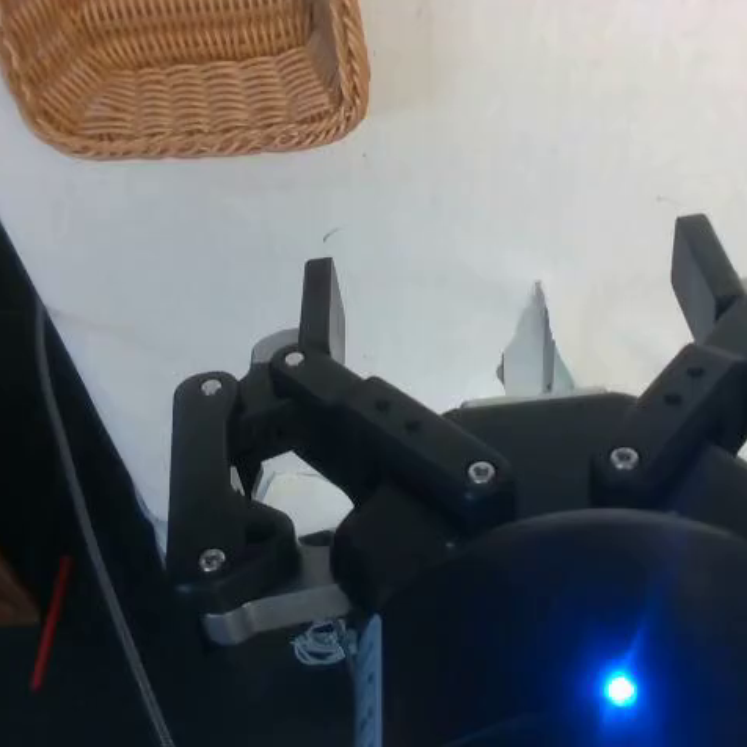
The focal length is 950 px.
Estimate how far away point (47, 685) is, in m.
1.110
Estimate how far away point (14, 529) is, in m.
1.187
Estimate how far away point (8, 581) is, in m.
1.031
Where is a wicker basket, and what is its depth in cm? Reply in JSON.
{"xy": [115, 76], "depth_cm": 55.9}
